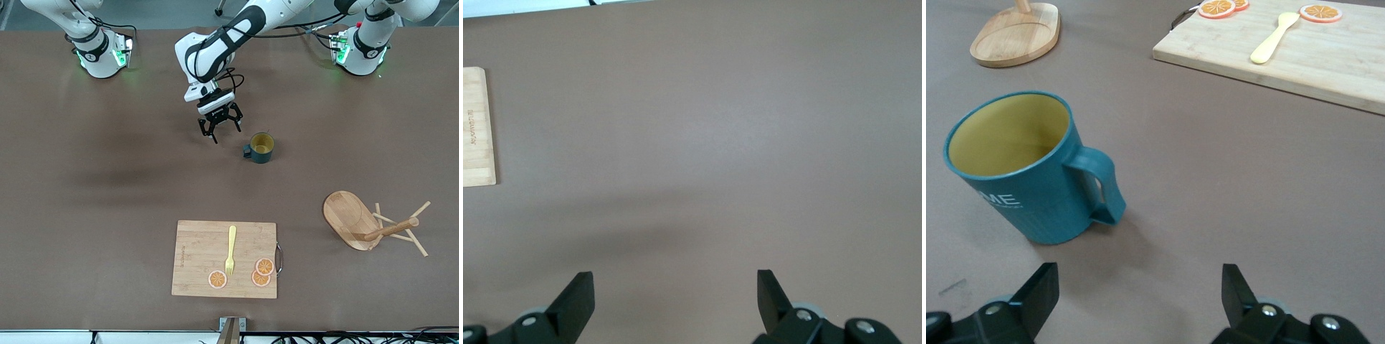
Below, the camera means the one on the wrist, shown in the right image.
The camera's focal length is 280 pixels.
<question>Work out how far the cup at (1026, 167) is from the camera's viewpoint. (Unit: millimeters)</question>
<answer>158 millimetres</answer>
<question>how long is the cup at (1026, 167) actually, not in the image
(Unit: millimeters)</question>
<answer>128 millimetres</answer>
<question>How wide must the gripper open to fit around the cup at (1026, 167) (millimeters)?</question>
<answer>78 millimetres</answer>
